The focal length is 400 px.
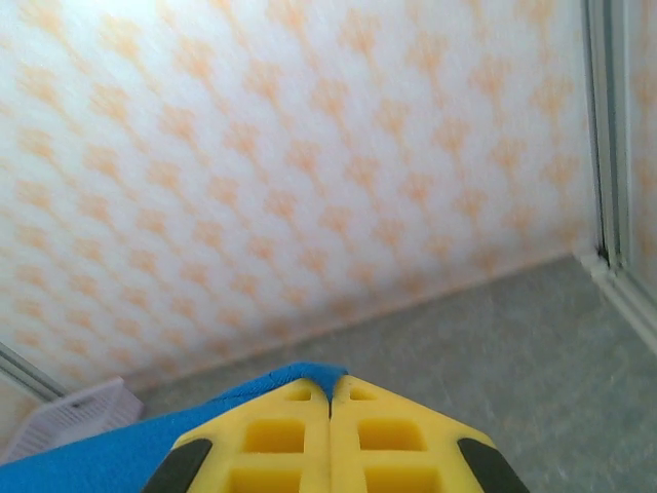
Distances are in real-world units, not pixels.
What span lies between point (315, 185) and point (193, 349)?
0.47 meters

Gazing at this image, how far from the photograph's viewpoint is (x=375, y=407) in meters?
0.07

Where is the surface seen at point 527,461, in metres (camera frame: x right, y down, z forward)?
(0.236, 0.265, 0.482)

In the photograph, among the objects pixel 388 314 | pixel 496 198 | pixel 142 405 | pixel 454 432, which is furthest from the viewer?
pixel 142 405

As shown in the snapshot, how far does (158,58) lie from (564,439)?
2.325 ft

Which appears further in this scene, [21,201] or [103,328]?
[103,328]

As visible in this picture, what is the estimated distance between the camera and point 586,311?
0.60 meters

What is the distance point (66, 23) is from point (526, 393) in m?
0.78

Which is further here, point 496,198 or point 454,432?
point 496,198

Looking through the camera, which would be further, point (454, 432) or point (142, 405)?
point (142, 405)

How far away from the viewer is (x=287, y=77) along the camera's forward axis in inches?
21.50

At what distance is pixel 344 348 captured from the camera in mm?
745

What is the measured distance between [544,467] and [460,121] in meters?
0.46

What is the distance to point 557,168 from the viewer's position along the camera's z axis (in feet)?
2.05

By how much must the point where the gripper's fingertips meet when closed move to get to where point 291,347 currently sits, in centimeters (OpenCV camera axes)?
(-8.4, 17.5, 71.2)

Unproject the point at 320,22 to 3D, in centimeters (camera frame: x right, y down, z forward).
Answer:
(-1.5, -28.1, 50.8)

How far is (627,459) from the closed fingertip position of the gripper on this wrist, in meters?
0.52

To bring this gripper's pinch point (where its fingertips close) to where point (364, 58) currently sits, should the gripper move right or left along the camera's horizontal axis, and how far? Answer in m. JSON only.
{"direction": "right", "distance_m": 0.043}

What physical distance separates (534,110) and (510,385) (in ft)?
1.29

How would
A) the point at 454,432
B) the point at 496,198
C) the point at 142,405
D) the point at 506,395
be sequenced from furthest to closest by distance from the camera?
the point at 142,405 > the point at 496,198 > the point at 506,395 > the point at 454,432

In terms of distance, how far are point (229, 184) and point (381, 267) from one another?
0.30 metres

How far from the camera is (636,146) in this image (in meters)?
0.54

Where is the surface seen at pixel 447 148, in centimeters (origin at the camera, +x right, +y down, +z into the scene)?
(17.3, -14.3, 60.5)

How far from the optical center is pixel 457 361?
2.057 feet

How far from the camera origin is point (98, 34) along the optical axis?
514mm

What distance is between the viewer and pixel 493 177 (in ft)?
2.07

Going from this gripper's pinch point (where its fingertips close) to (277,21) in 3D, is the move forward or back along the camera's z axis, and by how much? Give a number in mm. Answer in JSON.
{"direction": "forward", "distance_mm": 413}
